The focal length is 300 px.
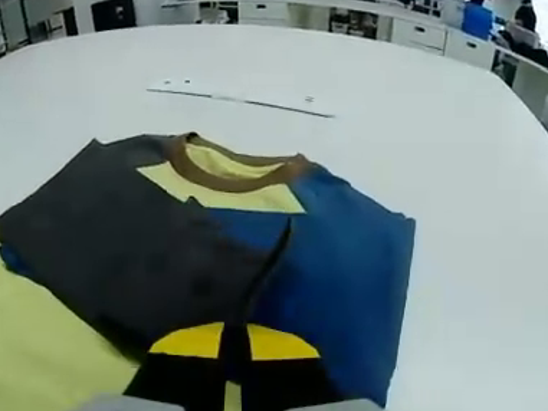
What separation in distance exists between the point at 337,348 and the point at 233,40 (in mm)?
758

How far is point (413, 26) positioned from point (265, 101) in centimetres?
197.3

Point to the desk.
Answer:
(499,188)

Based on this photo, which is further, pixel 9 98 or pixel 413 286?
pixel 9 98

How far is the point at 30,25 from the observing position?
3427 mm

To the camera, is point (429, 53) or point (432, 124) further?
point (429, 53)

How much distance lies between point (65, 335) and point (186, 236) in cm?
11.2

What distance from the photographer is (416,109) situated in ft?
1.36

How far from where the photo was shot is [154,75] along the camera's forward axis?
0.50 m

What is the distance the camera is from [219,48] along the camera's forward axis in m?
0.64

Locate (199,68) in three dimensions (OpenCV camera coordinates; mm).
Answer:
(-137, -261, 522)

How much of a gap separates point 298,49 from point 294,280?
0.61 metres

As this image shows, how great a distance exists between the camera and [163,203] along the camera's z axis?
0.778ft

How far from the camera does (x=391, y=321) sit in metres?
0.17

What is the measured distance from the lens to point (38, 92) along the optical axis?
0.48m

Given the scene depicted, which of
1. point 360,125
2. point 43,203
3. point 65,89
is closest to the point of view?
point 43,203

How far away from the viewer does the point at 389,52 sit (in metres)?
0.69

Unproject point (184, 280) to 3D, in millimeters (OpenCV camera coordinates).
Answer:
(-56, 49, 185)
